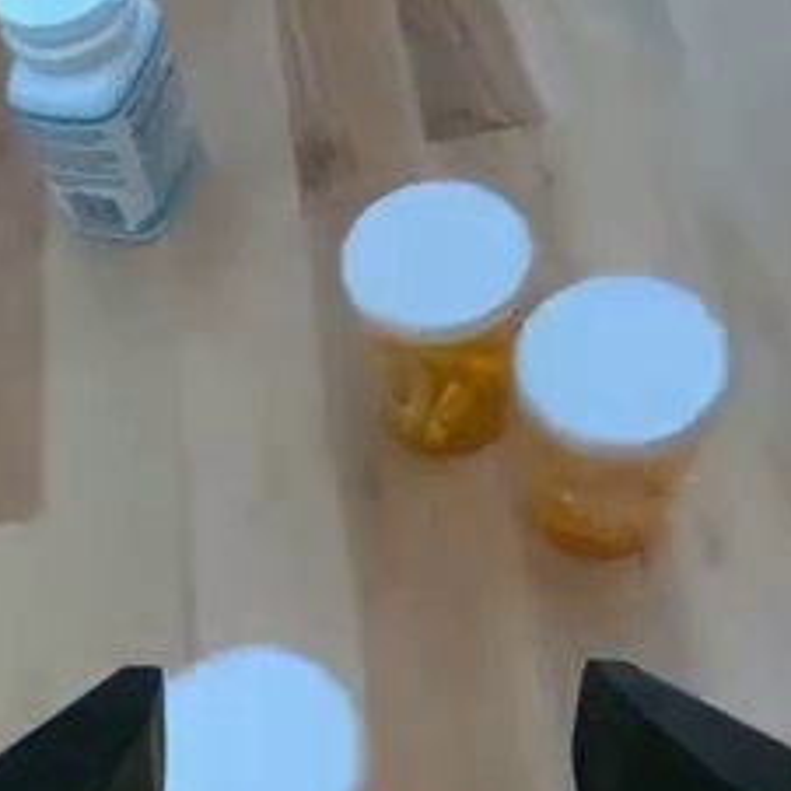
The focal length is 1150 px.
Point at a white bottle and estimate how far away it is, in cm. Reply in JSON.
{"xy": [92, 92], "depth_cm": 32.8}
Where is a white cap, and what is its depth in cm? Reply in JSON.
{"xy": [435, 264], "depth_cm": 27.2}
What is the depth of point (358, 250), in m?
0.278
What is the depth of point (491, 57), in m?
0.389
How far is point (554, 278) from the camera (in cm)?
34.4
